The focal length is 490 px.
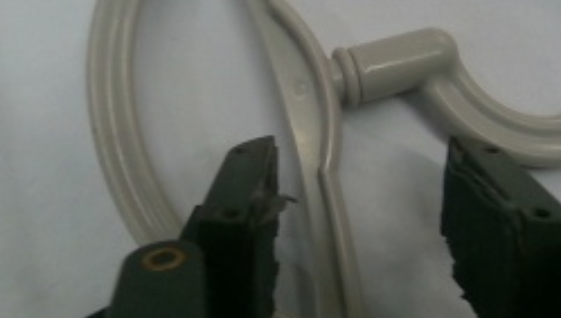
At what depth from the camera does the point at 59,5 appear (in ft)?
0.416

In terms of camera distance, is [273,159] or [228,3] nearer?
[273,159]

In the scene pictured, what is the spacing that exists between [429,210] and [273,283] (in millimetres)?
49

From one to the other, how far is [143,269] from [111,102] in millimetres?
61

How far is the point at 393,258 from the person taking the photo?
0.113 metres

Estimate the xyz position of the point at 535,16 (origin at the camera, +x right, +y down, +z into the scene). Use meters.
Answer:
(0.064, -0.035, 0.117)

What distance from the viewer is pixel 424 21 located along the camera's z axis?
11.9 centimetres

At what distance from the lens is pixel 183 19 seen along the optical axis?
0.407ft

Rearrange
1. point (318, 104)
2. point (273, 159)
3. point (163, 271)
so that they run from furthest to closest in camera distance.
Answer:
point (318, 104)
point (273, 159)
point (163, 271)

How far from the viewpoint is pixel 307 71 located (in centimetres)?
11.2

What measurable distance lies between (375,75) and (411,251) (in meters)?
0.041

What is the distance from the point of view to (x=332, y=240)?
10.9 cm

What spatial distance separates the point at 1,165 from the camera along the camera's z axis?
124mm

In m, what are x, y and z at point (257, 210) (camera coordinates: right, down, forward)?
(-0.003, 0.008, 0.072)

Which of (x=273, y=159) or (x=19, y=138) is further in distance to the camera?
(x=19, y=138)

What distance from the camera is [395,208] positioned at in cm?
11.4

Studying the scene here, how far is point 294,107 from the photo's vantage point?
0.111 metres

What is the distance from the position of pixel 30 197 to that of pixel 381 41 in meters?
0.091

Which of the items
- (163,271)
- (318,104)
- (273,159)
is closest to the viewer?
(163,271)

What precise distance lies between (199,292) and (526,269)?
44 millimetres

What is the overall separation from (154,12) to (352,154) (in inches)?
2.41

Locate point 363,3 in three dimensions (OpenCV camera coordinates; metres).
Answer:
(0.021, -0.039, 0.120)
